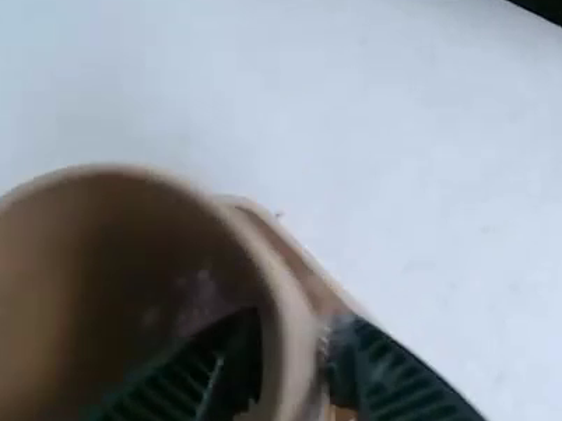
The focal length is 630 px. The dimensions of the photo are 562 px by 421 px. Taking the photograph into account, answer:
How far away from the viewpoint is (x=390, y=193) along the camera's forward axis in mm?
342

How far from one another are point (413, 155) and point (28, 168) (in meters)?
0.21

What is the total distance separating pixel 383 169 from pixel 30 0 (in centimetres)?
23.4

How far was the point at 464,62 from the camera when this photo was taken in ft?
1.21

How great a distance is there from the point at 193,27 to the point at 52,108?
0.308 feet

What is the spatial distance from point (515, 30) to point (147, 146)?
0.22 m

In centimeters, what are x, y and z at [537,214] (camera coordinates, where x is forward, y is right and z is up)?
(33.9, 13.6, -0.2)

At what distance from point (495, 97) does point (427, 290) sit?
0.392 feet

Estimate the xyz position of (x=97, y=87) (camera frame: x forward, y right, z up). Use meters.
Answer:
(0.363, -0.105, 0.070)

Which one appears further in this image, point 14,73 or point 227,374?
point 14,73

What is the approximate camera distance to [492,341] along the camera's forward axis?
1.042ft

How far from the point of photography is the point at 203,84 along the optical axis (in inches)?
14.26

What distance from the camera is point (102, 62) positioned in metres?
0.37

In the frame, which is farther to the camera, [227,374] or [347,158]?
[347,158]

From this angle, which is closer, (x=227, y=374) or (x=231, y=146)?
(x=227, y=374)

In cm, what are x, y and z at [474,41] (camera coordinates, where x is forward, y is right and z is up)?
(37.1, 11.2, 9.8)

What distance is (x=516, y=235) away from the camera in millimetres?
335

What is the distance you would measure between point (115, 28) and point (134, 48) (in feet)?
0.06

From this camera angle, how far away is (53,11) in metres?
0.38

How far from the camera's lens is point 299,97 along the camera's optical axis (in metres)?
0.36

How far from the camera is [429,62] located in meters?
0.37
